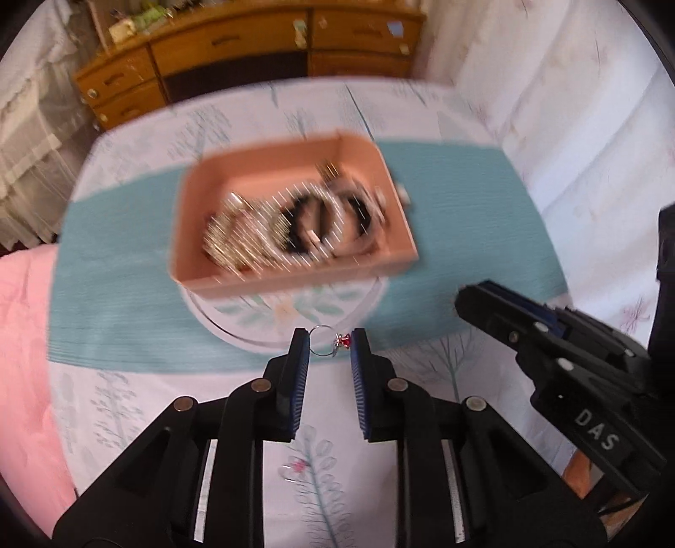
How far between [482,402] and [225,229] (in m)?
0.21

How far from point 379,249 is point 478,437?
0.576ft

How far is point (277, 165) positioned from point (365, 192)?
95mm

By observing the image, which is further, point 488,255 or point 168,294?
point 488,255

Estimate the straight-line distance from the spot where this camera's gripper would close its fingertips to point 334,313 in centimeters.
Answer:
7.0

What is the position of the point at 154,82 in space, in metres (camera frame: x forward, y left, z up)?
(0.543, 0.584, 0.602)

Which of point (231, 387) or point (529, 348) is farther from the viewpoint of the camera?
point (231, 387)

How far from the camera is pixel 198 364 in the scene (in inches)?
6.98

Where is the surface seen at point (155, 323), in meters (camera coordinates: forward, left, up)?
(0.186, 0.154, -0.052)

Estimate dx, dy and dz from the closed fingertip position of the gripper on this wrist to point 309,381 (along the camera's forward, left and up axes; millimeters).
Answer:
(49, 16, -52)

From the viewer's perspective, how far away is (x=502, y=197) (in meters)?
0.26

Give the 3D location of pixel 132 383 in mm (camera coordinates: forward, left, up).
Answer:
(163, 178, -106)

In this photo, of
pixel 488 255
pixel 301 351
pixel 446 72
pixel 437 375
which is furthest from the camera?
pixel 446 72

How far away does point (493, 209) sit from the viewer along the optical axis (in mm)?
251

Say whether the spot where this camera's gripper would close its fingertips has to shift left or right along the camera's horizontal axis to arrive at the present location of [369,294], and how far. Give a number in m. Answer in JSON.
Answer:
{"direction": "right", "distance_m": 0.031}

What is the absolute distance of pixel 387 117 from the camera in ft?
0.97

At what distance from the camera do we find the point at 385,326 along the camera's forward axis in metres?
0.20

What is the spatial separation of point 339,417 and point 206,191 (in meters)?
0.23

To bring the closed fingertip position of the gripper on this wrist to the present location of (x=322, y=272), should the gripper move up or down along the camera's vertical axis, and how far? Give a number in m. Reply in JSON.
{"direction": "up", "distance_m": 0.030}

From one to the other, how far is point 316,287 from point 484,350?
16.0 cm

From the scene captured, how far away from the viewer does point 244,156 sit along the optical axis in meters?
0.22

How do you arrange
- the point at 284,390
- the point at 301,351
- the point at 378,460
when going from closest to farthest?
the point at 284,390
the point at 301,351
the point at 378,460

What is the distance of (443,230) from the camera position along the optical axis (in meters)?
0.23

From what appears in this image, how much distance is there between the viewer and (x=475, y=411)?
6.0cm

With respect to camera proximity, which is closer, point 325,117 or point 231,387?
point 231,387

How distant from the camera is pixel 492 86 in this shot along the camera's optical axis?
0.39 meters

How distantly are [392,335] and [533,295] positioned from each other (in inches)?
6.76
